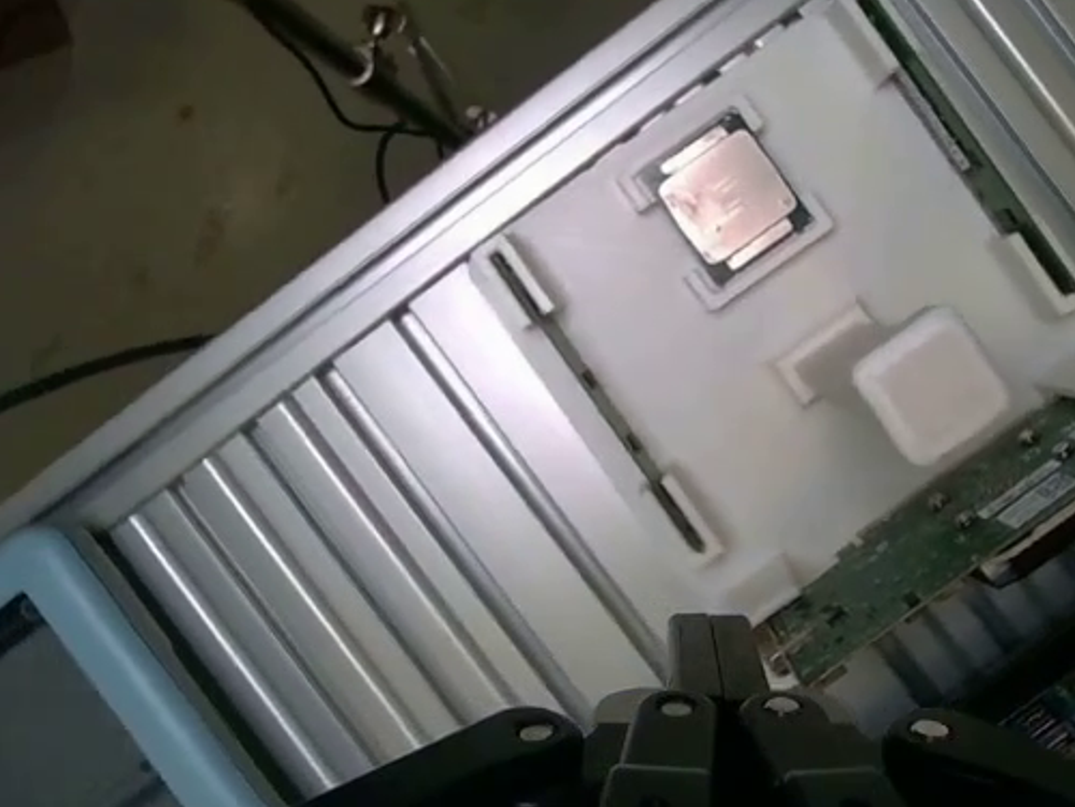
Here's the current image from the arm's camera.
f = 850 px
**Question:** Starting at the white square block at x=929, y=381 in the picture, which direction, right or left, leads horizontally to the square silver processor chip at x=723, y=192?
(a) left
(b) right
**Answer:** (a)

**Question:** Would someone who claims the square silver processor chip at x=723, y=192 lies right of the image centre be mistaken?
(a) no
(b) yes
**Answer:** (a)

**Question:** Suppose you list the objects from nearest to farthest relative to the camera. Is the white square block at x=929, y=381 listed earlier than the square silver processor chip at x=723, y=192?
(a) yes
(b) no
**Answer:** (a)

**Question:** Would `dist(the square silver processor chip at x=723, y=192) < dist(the white square block at x=929, y=381)` evaluate to true, with dist measured from the camera?
(a) yes
(b) no
**Answer:** (b)

